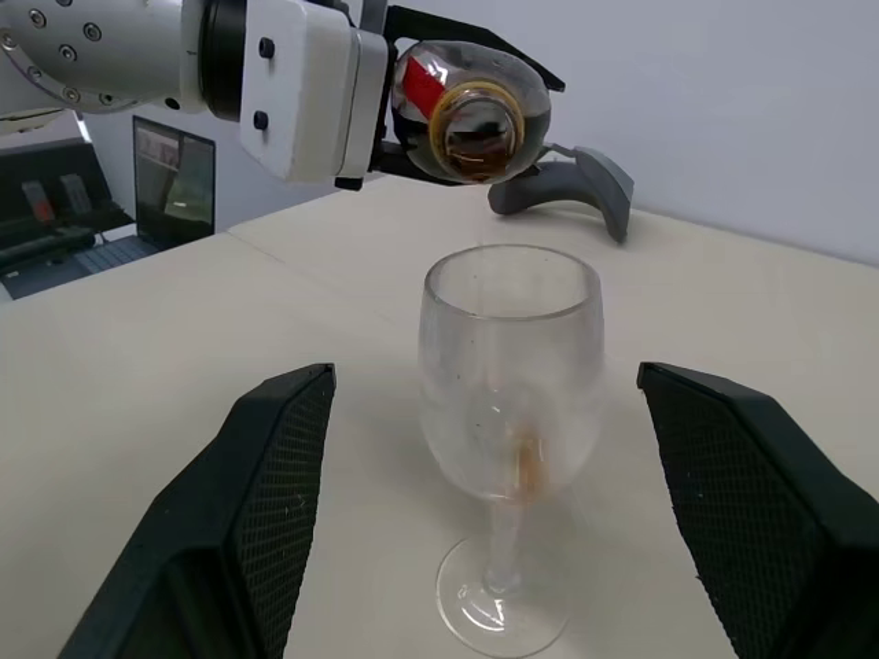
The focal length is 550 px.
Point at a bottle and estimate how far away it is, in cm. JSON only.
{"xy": [471, 109], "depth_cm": 15.1}
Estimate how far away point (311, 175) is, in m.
0.171
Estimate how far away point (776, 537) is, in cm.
6.4
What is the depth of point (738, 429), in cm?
7.1
